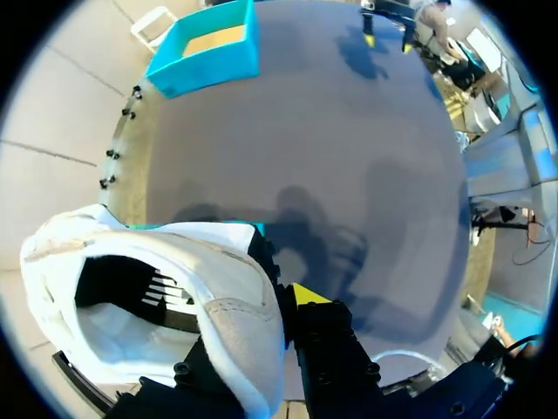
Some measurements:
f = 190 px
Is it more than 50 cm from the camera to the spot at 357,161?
no

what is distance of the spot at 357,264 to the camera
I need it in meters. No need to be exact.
Somewhere near 0.37 m.

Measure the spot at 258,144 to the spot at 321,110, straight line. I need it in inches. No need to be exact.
About 7 in.

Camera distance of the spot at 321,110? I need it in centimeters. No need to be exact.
Close to 39 cm.

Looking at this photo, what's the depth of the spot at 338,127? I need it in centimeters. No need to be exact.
The spot at 338,127 sits about 39 cm away.

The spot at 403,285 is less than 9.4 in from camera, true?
no

